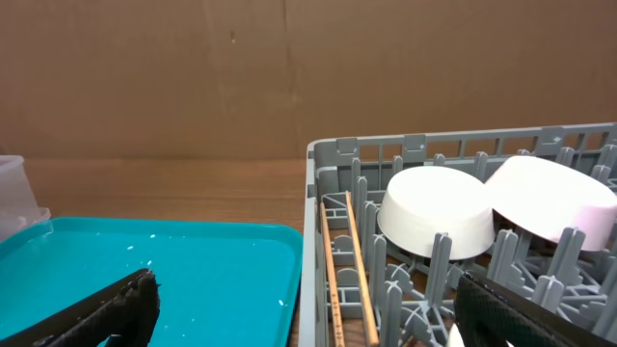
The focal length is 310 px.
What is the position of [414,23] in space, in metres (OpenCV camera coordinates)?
(0.175, -0.241, 0.503)

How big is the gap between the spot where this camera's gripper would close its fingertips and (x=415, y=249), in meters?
0.23

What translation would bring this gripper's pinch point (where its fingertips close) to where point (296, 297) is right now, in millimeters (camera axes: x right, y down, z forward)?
(-9, 89, 215)

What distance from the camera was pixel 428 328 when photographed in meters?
0.25

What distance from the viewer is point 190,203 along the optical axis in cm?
50.5

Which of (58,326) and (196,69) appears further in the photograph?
(196,69)

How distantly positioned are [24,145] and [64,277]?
58.3cm

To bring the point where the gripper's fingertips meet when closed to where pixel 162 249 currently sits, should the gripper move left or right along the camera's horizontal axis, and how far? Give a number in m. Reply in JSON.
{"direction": "left", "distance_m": 0.184}

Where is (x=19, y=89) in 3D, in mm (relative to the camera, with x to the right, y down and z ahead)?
(-629, -183, 682)

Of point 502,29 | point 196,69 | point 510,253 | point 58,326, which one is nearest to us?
point 58,326

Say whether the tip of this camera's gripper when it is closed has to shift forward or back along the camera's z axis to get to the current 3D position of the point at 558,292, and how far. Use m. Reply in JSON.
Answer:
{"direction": "forward", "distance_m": 0.129}

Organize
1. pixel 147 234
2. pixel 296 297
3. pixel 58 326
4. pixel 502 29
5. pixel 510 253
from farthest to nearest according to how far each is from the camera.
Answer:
pixel 502 29
pixel 147 234
pixel 296 297
pixel 510 253
pixel 58 326

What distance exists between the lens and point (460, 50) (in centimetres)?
50.9

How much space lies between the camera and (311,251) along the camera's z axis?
22.8 centimetres

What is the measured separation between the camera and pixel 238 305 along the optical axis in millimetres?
311

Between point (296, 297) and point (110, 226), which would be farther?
point (110, 226)

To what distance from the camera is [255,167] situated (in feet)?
2.02

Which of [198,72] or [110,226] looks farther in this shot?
[198,72]

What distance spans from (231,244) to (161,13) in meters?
0.44

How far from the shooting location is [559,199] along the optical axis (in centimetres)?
27.5

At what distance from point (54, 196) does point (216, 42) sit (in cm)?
40.8

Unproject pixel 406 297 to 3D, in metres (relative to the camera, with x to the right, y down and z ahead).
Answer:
(0.096, 0.119, 0.296)

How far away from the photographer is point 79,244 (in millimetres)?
420

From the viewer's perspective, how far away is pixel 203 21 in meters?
0.55

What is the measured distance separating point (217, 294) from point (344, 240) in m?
0.15

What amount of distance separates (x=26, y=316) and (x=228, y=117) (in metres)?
0.42

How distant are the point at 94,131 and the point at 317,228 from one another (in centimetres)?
65.5
